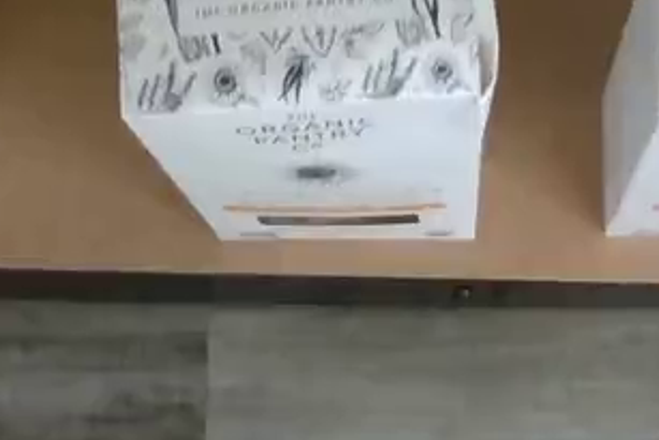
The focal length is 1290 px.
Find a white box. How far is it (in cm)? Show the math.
Pixel: (312, 71)
Endpoints: (124, 89), (495, 79)
Span in pixels = sqrt((495 - 124)^2 + (89 - 79)^2) = 371 px
True span ≈ 12.2 cm
Depth = focal length * true span / span in pixels = 1290 * 12.2 / 371 = 42.4 cm
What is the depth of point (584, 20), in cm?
60.8
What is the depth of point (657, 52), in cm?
42.5
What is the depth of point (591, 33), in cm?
60.6
